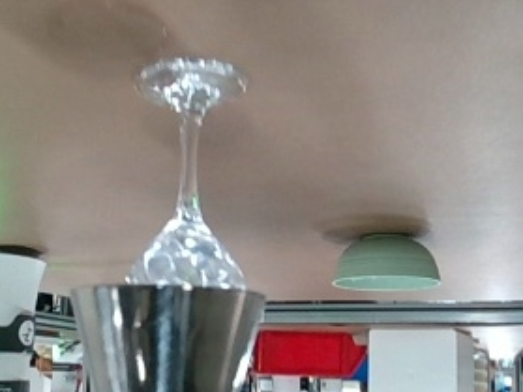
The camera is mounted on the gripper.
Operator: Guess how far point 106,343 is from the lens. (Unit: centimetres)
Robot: 14.0cm.
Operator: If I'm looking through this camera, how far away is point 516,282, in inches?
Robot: 50.7in.
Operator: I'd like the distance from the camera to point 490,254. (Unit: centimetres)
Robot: 104.0cm.
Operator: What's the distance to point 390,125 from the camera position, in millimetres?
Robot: 530mm.
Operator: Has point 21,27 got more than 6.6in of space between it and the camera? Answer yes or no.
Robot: Yes.
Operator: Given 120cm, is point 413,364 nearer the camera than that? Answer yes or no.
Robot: No.
